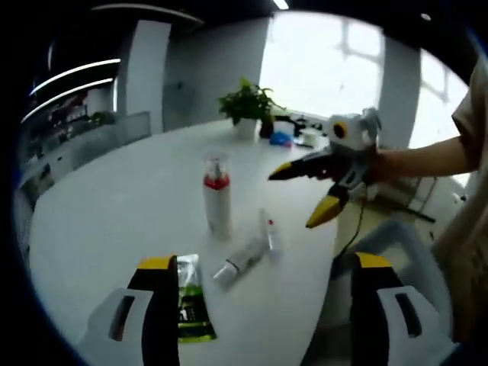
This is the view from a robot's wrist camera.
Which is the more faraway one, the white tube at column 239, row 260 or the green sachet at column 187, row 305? The white tube
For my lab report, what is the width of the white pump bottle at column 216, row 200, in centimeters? Approx. 4.5 cm
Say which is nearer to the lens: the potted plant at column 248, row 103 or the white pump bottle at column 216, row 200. The white pump bottle
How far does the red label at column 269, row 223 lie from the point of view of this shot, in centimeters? Approx. 32.4 cm
